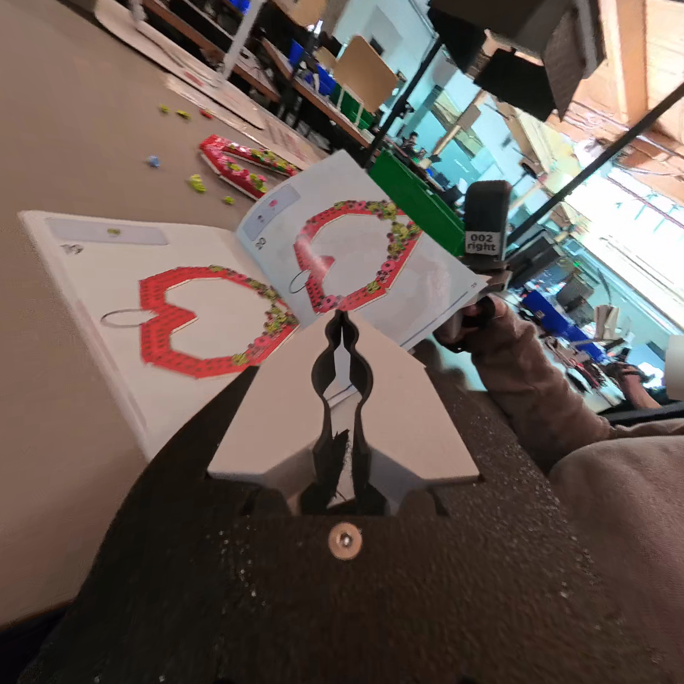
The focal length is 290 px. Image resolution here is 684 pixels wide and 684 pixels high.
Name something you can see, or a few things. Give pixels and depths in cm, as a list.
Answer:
- instruction booklet [207, 333]: 16.9 cm
- table [55, 111]: 20.8 cm
- green bin [410, 196]: 54.8 cm
- brown sleeve [518, 370]: 34.7 cm

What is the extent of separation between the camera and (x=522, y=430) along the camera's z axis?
1.160 feet

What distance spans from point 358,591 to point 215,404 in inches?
2.25

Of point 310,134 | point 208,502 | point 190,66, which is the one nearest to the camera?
point 208,502

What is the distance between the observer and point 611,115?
4.294 meters

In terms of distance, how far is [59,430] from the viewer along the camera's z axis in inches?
4.13

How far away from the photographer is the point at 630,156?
15.068 feet

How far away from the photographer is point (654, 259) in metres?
4.648

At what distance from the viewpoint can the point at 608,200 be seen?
495.8cm

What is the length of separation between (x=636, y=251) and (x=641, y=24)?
3002 mm

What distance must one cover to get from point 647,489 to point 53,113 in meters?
0.486

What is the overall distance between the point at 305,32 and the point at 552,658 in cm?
335.4

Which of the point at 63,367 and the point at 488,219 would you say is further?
the point at 488,219

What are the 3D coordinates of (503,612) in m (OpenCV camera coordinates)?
(0.024, 0.040, 0.042)

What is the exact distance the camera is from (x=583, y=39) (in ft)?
1.518

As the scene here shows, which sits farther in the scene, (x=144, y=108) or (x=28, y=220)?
(x=144, y=108)

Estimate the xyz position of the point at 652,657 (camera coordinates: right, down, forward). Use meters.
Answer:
(0.128, 0.130, 0.118)

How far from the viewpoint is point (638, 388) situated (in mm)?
1488
